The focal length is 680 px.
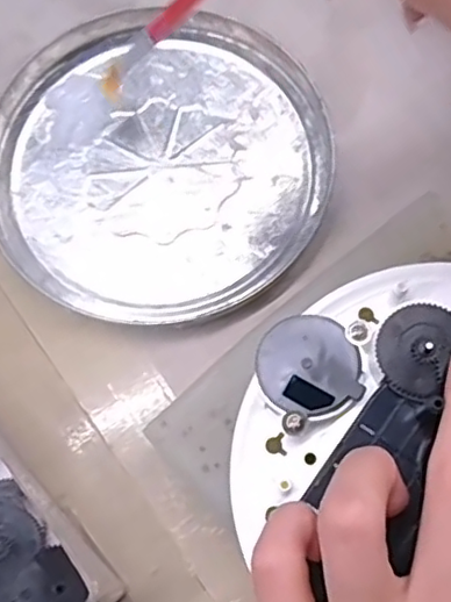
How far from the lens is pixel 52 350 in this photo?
9.73 inches

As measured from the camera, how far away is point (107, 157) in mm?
272

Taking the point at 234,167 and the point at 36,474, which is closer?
the point at 36,474

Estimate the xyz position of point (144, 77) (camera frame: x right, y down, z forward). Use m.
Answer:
(-0.032, -0.089, 0.282)

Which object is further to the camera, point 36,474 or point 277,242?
point 277,242

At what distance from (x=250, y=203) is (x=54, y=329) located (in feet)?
0.285

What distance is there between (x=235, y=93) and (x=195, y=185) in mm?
43

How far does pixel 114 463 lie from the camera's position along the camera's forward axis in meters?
0.234

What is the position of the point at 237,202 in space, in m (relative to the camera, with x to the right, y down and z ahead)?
(0.005, -0.037, 0.263)

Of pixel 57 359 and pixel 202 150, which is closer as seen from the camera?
pixel 57 359

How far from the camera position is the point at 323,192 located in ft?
0.860

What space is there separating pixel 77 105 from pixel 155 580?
182 mm

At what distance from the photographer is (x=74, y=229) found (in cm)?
26.3

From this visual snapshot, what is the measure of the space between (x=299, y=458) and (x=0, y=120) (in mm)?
176

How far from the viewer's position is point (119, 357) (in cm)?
24.7

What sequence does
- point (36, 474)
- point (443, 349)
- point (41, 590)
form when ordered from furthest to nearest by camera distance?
point (36, 474) → point (41, 590) → point (443, 349)

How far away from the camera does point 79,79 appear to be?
0.922 feet

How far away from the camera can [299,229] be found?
0.258m

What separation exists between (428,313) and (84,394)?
0.401 ft

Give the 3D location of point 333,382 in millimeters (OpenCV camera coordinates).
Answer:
(31, 23, 191)

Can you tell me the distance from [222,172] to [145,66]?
5.6 cm

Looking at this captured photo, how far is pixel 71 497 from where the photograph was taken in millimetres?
229

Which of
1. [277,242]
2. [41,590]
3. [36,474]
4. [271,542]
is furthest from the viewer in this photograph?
[277,242]
